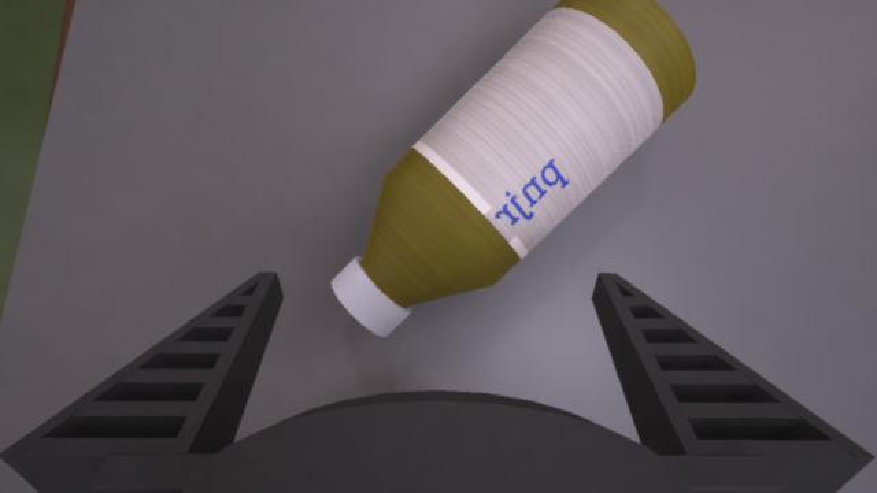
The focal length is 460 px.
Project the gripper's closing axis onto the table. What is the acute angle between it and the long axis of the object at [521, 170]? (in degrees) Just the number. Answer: 44
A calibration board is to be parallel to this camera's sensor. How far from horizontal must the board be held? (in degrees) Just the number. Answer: 3
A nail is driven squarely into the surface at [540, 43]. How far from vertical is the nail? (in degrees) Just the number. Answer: 46
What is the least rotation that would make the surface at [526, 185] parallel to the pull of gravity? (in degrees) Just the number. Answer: 71
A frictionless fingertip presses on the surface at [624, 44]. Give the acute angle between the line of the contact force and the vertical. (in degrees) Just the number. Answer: 3
